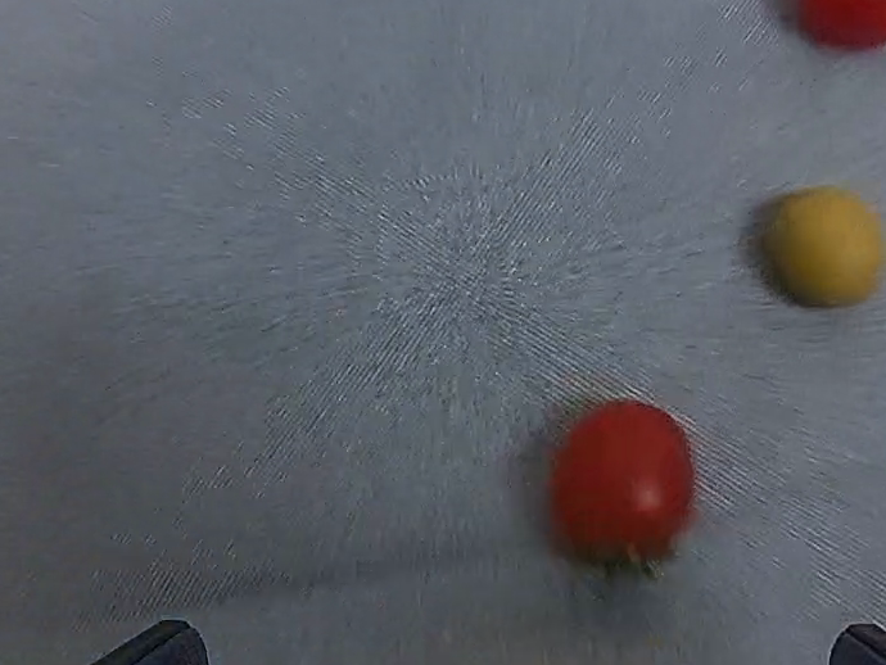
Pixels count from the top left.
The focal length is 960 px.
Is the red tomato at column 622, row 483 under 40 mm across? Yes or no?
Answer: Yes.
Which side of the image should the red tomato at column 622, row 483 move toward to become horizontally centred?
Answer: Left.
